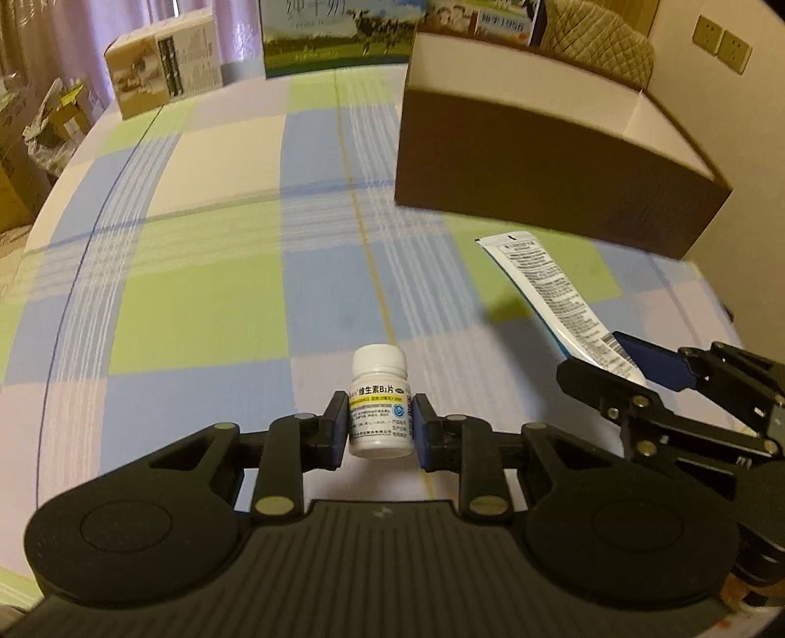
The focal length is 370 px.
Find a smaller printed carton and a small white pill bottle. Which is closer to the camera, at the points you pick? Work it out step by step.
Smaller printed carton: at (164, 81), depth ≈ 41.0 cm
Small white pill bottle: at (379, 402), depth ≈ 14.2 cm
Compare the depths: 14.2 < 41.0
Closer to the camera: small white pill bottle
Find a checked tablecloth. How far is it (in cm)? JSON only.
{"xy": [206, 294], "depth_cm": 26.5}
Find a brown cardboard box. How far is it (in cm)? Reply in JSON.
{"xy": [539, 162], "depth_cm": 26.3}
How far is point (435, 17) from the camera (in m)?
0.501
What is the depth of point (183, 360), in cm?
23.2
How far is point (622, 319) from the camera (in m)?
0.273
